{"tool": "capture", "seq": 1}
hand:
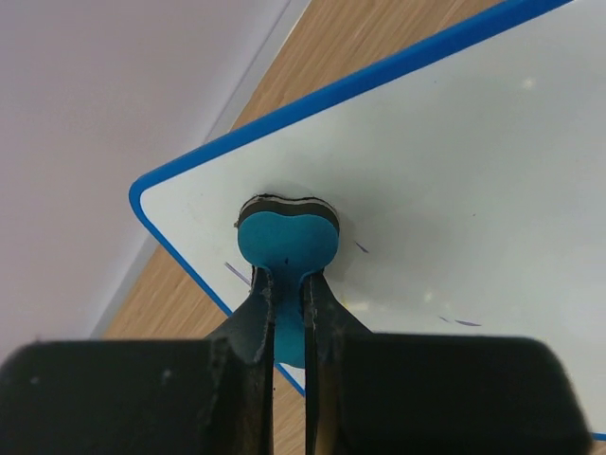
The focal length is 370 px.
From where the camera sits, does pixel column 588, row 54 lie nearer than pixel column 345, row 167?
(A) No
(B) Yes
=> B
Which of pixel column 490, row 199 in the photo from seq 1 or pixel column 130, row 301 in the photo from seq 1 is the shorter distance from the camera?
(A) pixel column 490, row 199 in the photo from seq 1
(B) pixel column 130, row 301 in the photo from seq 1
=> A
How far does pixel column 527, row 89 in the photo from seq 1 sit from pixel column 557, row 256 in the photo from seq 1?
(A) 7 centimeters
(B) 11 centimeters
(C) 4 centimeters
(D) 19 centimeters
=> A
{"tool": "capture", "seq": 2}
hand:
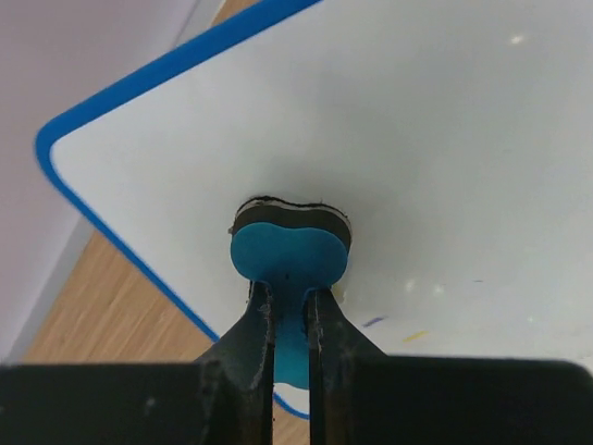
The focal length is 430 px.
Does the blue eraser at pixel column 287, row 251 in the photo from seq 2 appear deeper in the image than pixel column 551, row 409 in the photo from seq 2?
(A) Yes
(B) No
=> A
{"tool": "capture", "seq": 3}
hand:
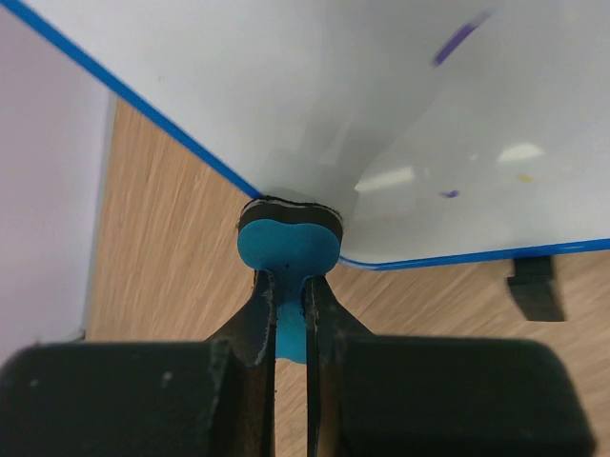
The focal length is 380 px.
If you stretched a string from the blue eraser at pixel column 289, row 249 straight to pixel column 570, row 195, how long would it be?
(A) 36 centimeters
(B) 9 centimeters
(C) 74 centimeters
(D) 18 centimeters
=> B
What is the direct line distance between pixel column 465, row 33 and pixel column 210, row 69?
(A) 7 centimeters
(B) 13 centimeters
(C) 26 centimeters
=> A
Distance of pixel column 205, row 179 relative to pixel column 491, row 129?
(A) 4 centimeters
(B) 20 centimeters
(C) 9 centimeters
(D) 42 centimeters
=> B
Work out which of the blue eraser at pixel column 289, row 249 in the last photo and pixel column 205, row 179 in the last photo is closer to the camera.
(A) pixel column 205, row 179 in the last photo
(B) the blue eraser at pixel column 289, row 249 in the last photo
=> B
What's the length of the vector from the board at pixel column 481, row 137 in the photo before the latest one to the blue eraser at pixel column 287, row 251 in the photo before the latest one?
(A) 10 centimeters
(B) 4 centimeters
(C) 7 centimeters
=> C
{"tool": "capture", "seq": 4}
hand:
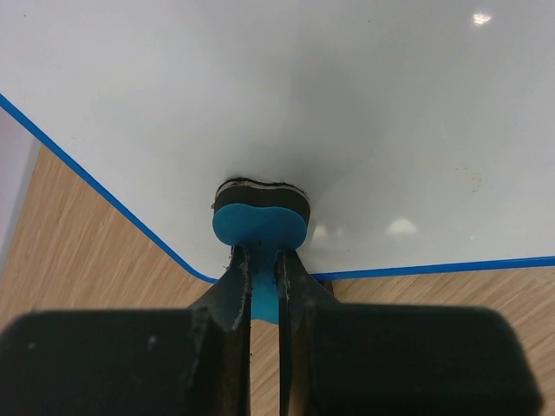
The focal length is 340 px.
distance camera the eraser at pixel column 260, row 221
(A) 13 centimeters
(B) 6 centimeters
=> A
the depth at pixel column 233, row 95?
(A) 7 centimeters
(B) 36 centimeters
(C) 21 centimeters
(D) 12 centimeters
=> D
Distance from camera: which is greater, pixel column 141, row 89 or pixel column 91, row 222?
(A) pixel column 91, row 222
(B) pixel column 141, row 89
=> A
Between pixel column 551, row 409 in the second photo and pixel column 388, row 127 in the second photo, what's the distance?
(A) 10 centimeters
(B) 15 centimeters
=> A
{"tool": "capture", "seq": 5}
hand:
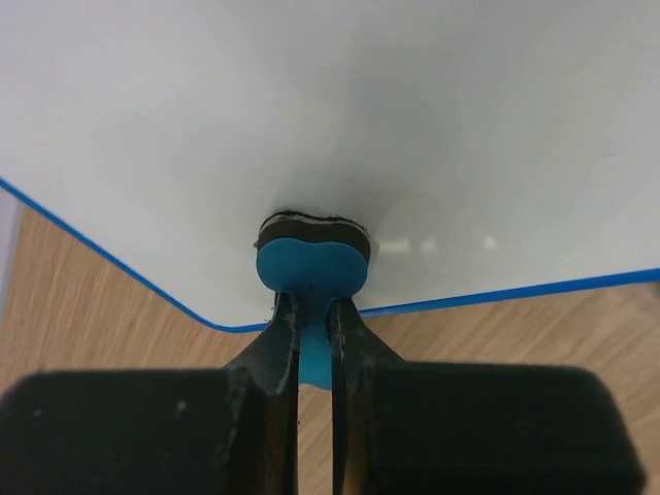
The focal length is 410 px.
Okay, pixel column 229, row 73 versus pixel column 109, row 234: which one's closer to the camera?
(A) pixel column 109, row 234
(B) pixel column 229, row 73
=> B
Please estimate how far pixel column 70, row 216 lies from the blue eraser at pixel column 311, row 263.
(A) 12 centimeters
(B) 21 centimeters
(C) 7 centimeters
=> A
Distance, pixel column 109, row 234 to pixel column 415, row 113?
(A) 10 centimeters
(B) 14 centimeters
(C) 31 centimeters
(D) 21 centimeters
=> B
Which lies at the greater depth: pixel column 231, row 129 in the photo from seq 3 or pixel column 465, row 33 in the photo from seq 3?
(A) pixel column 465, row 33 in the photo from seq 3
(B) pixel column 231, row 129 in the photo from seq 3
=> B
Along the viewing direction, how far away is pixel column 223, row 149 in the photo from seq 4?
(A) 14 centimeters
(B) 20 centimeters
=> A
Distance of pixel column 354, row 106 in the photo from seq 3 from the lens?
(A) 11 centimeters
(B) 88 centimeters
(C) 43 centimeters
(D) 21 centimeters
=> A
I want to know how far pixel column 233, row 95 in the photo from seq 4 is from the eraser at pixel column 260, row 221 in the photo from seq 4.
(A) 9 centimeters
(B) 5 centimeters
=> B
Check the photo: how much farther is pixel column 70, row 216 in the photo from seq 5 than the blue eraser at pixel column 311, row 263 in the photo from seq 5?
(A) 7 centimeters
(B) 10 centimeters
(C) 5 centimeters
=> C
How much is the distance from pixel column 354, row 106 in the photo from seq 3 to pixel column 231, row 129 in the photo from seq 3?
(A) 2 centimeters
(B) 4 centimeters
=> B
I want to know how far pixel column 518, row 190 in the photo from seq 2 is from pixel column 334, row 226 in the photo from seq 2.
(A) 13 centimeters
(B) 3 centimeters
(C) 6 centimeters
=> C
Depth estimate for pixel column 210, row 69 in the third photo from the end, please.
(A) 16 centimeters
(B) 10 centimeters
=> B
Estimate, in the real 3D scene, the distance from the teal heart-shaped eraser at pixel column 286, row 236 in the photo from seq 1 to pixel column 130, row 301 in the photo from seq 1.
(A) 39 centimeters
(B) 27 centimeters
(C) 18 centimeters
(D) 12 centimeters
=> A
